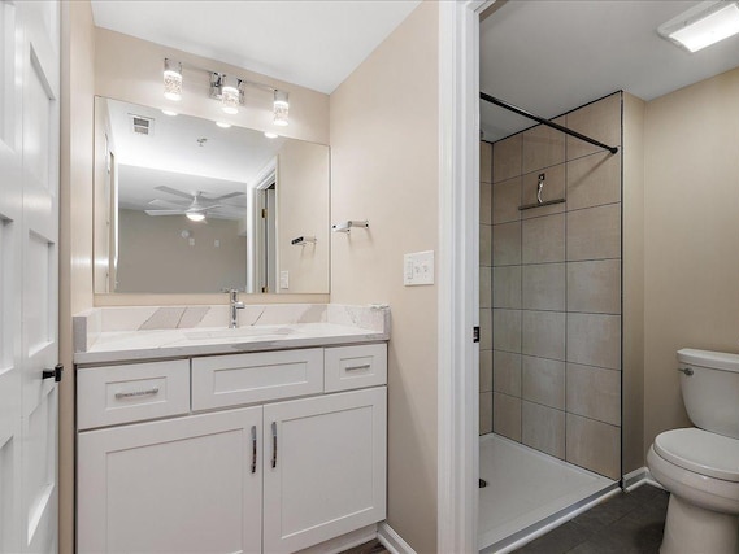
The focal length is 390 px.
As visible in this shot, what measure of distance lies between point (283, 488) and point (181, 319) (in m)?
0.93

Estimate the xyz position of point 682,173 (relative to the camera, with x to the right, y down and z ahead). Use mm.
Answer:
(1724, -573, 2186)

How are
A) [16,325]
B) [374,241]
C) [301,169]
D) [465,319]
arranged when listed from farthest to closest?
[301,169] → [374,241] → [465,319] → [16,325]

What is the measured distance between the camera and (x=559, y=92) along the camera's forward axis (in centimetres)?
226

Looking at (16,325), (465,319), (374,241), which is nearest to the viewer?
(16,325)

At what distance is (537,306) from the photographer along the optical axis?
2.67 meters

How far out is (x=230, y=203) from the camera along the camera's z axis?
2050 millimetres

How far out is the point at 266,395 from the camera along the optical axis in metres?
1.43

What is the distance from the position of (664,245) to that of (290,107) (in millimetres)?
2261

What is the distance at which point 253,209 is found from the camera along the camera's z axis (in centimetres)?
210

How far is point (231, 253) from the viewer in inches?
79.8

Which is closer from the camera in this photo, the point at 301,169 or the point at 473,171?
the point at 473,171

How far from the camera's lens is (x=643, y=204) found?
233 centimetres

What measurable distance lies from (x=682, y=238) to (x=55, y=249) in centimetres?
283

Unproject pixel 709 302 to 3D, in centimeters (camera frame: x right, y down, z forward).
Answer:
(179, 14, 209)

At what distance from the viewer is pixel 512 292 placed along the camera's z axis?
285 cm

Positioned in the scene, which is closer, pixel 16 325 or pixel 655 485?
pixel 16 325

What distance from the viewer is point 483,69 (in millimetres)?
2024

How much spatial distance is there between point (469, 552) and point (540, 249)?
1887 millimetres

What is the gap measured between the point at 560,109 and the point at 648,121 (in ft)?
1.60

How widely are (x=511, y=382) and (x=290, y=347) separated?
6.47ft

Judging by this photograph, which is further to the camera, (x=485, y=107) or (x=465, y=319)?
(x=485, y=107)

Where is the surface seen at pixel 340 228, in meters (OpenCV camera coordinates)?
(-0.15, -0.24, 1.96)
